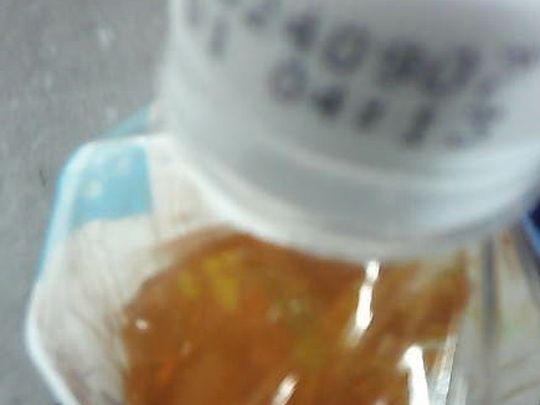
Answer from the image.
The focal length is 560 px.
**Give the 3D distance separating pixel [522, 44] and pixel [205, 283].**
184mm

**What distance is pixel [363, 98] from the camera at?**
276mm

**Let me check the distance from pixel [330, 113] to pixel [351, 143].**
21mm

**Need the farther of pixel [330, 113] and pixel [520, 259] from the camera.**
pixel [330, 113]

**What distance is pixel [205, 283] from the camera at?**
166mm

